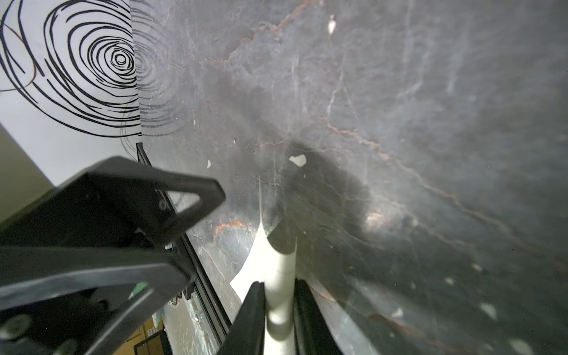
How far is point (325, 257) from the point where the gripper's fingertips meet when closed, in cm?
2.6

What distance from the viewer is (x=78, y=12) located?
37.5cm

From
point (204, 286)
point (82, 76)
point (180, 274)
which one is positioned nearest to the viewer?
point (180, 274)

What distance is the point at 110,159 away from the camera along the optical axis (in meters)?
0.12

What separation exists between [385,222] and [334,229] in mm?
24

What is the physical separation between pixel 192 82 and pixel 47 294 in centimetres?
17.4

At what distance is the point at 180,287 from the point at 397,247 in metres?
0.09

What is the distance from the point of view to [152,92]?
327mm

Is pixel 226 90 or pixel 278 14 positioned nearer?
pixel 278 14

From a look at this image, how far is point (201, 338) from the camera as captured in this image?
28.9 cm

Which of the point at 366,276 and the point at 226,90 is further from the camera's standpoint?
the point at 226,90

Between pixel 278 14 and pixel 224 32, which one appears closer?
pixel 278 14

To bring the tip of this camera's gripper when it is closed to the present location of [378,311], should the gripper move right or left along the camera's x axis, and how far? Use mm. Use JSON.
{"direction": "right", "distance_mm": 40}

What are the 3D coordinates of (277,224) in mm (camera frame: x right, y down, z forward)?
(-1, 28, 123)

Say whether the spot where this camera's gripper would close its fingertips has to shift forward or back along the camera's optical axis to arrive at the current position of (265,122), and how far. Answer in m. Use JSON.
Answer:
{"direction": "forward", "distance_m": 0.022}

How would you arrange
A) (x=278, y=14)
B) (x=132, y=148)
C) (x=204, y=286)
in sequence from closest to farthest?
1. (x=278, y=14)
2. (x=204, y=286)
3. (x=132, y=148)

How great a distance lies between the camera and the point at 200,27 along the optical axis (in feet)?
0.53

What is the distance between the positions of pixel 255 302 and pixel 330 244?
4.0cm

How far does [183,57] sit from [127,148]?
1.451ft

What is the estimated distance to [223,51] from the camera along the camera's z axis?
0.14 meters

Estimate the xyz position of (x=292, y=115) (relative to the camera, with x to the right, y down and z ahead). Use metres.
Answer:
(0.007, -0.029, 0.100)

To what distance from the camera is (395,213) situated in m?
0.07

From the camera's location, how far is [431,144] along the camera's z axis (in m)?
0.06

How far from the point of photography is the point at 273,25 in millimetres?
101

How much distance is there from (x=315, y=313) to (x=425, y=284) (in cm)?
3.8

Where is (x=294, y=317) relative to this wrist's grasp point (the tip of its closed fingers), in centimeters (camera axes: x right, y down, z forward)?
(0.6, 0.4, -1.2)

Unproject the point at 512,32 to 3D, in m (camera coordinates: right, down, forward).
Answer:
(0.054, -0.031, 0.046)
